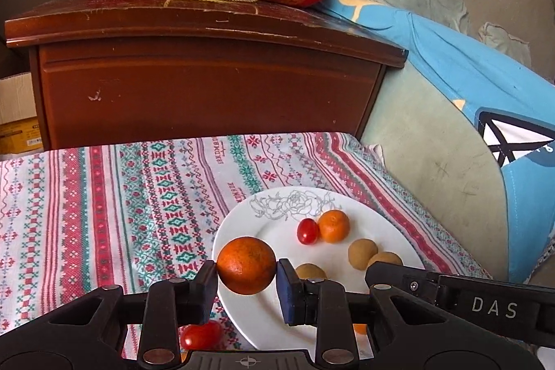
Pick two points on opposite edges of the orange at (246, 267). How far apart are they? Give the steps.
Physical span ≈ 2.9 cm
Edge pixels: (246, 236), (246, 294)
Span in pixels = 294 - 236 = 58 px
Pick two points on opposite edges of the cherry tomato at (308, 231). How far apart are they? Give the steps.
Physical span ≈ 2.4 cm
Edge pixels: (308, 218), (308, 244)
Span in pixels = 244 - 218 = 26 px
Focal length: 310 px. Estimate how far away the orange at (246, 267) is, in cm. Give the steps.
Depth = focal length * physical span / span in pixels = 310 * 2.9 / 58 = 15.5 cm
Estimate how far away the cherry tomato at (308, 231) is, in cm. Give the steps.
Depth = focal length * physical span / span in pixels = 310 * 2.4 / 26 = 28.6 cm
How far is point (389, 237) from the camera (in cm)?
29.4
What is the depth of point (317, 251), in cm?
27.3
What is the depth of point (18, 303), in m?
0.173
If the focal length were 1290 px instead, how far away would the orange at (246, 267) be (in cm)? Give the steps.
Depth = focal length * physical span / span in pixels = 1290 * 2.9 / 58 = 64.5 cm
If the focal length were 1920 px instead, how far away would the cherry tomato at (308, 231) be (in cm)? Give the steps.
Depth = focal length * physical span / span in pixels = 1920 * 2.4 / 26 = 177.2 cm
